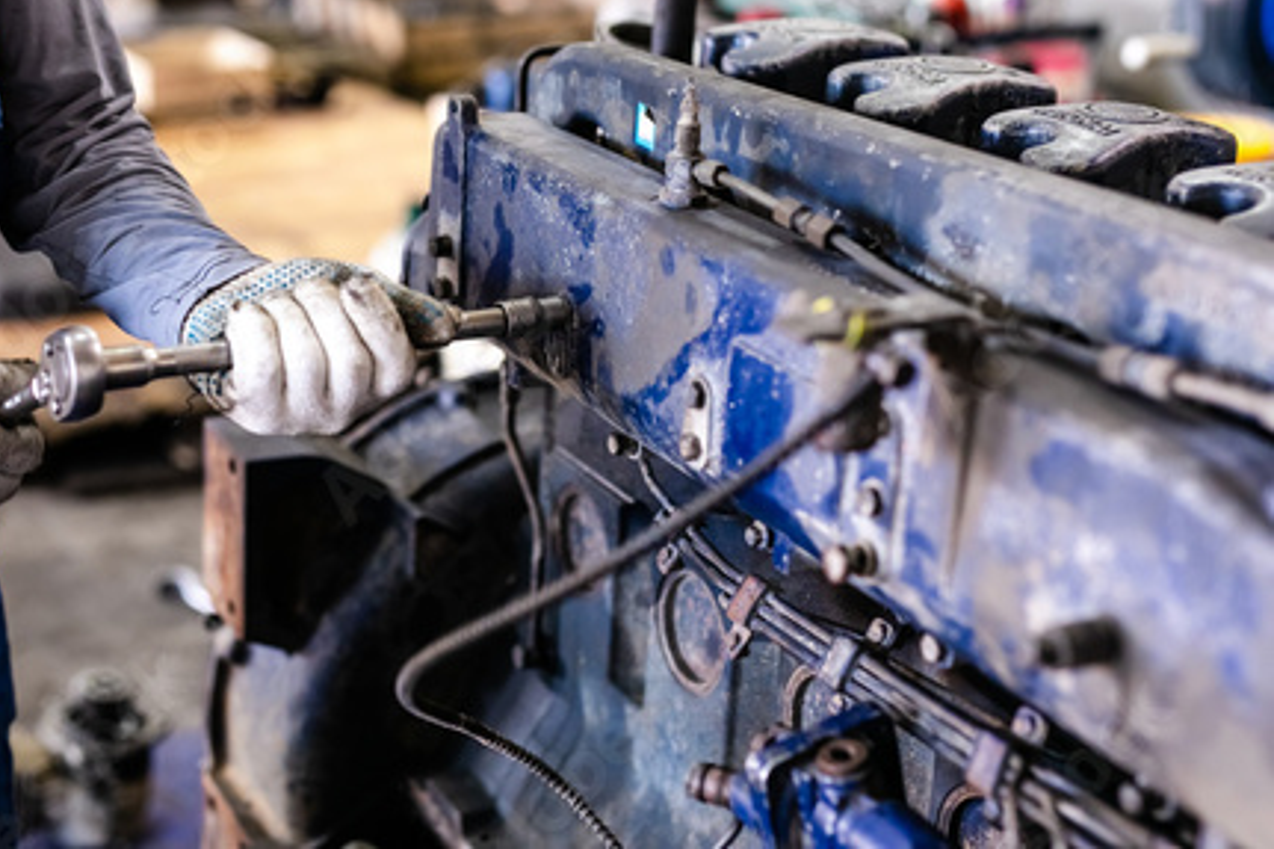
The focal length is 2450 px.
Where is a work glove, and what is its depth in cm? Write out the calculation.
Location: (302, 347)
Edge pixels: (184, 341), (409, 341)
Span in pixels = 409 - 184 = 225 px
True span: about 11.9 cm
Depth = focal length * true span / span in pixels = 2450 * 11.9 / 225 = 129.6 cm
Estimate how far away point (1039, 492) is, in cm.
103.3
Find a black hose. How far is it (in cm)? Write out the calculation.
Location: (524, 486)
Edge pixels: (506, 356), (536, 652)
Span in pixels = sqrt((536 - 506)^2 + (652 - 356)^2) = 298 px
True span: about 18.4 cm
Depth = focal length * true span / span in pixels = 2450 * 18.4 / 298 = 151.3 cm
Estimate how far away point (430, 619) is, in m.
1.626
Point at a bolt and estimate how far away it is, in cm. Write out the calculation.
Location: (1080, 643)
Edge pixels: (1039, 652), (1121, 640)
Span in pixels = sqrt((1121 - 1039)^2 + (652 - 640)^2) = 83 px
True span: about 3.4 cm
Depth = focal length * true span / span in pixels = 2450 * 3.4 / 83 = 100.4 cm
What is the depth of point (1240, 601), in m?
0.964
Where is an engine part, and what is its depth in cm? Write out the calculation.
Location: (1109, 143)
Edge pixels: (982, 134), (1237, 152)
Span in pixels = sqrt((1237 - 982)^2 + (152 - 134)^2) = 256 px
True span: about 12.7 cm
Depth = focal length * true span / span in pixels = 2450 * 12.7 / 256 = 121.5 cm
